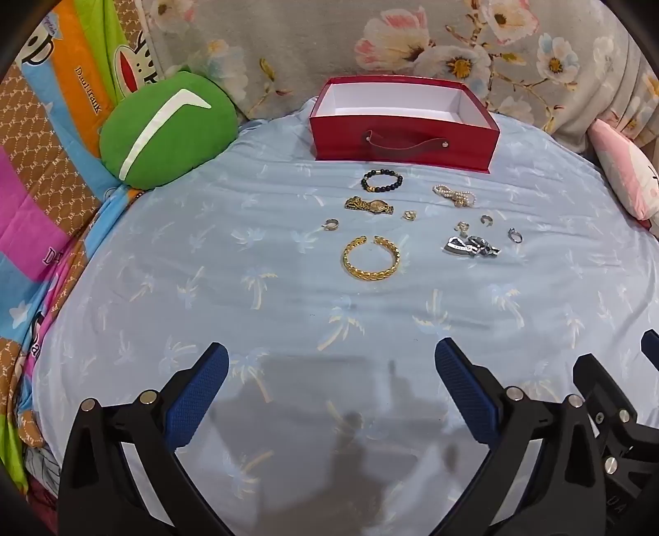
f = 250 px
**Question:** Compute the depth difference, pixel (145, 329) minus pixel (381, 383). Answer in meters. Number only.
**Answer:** 0.048

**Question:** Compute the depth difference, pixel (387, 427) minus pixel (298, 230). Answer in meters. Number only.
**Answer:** -0.151

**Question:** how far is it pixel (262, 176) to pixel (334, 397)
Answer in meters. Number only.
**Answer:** 0.376

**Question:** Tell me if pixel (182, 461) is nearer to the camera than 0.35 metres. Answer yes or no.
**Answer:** Yes.

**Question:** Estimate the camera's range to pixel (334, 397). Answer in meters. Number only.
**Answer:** 0.182

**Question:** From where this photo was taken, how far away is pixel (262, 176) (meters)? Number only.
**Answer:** 0.419

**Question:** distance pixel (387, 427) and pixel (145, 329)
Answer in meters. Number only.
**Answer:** 0.274

